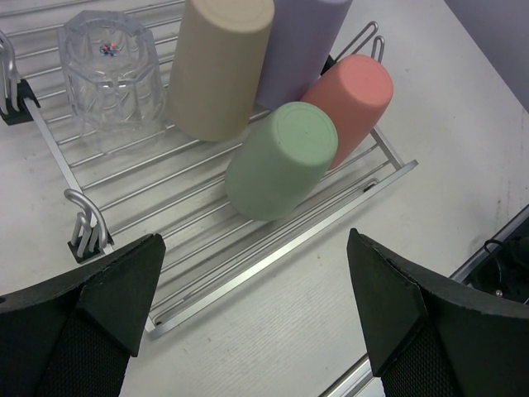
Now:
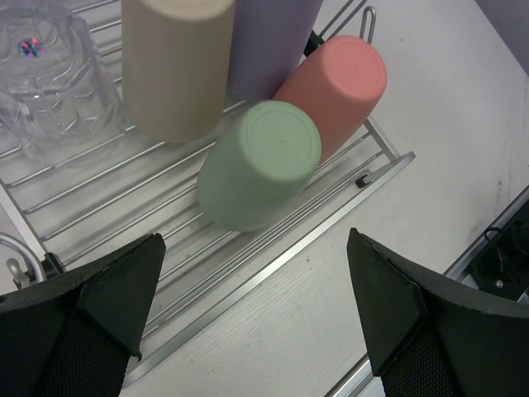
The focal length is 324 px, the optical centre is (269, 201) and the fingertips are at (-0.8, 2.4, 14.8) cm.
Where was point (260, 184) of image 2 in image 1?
[288, 167]
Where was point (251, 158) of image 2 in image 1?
[280, 144]
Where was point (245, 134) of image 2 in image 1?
[276, 125]
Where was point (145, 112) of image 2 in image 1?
[186, 111]
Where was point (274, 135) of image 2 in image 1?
[300, 127]
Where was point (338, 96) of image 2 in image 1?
[352, 102]
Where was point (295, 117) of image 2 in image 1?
[317, 115]
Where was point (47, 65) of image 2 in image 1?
[120, 64]
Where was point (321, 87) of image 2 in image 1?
[338, 93]
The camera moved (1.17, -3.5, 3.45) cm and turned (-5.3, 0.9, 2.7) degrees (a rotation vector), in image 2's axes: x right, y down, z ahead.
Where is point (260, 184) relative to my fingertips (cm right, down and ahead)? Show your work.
In image 1: (288, 167)
Lens distortion: small
Corrected for the turn = (288, 167) rotated by (5.3, -0.9, -2.7) degrees = (281, 136)
Parallax in y = 136 - 184 = -48 px
Pixels from centre = 136 - 201 = -65 px
Depth = (focal length * move down - pixels from centre * move ahead) / parallax = (324 * (-3.5) - (-65) * 3.45) / (-48) = (-1134 - (-224.25)) / (-48) = -909.75 / (-48) = 19.0 cm
Right of the camera = (x - centre x) * depth / focal length = (260 - 269) * 19.0 / 324 = -0.5 cm
Down from the camera = (y - centre y) * depth / focal length = (184 - 201) * 19.0 / 324 = -1.0 cm
Offset = (right, down, depth) - fingertips = (-0.5, -1.0, 19.0) - (-0.8, 2.4, 14.8) = (0.3, -3.4, 4.2) cm
Would closing now pinch that exact spot? no
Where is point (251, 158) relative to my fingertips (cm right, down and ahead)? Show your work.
In image 1: (280, 144)
Lens distortion: small
Corrected for the turn = (280, 144) rotated by (5.3, -0.9, -2.7) degrees = (272, 112)
Parallax in y = 112 - 158 = -46 px
Pixels from centre = 112 - 201 = -89 px
Depth = (focal length * move down - pixels from centre * move ahead) / parallax = (324 * (-3.5) - (-89) * 3.45) / (-46) = (-1134 - (-307.05)) / (-46) = -826.95 / (-46) = 18.0 cm
Right of the camera = (x - centre x) * depth / focal length = (251 - 269) * 18.0 / 324 = -1.0 cm
Down from the camera = (y - centre y) * depth / focal length = (158 - 201) * 18.0 / 324 = -2.4 cm
Offset = (right, down, depth) - fingertips = (-1.0, -2.4, 18.0) - (-0.8, 2.4, 14.8) = (-0.2, -4.8, 3.2) cm
Would closing now pinch that exact spot? no
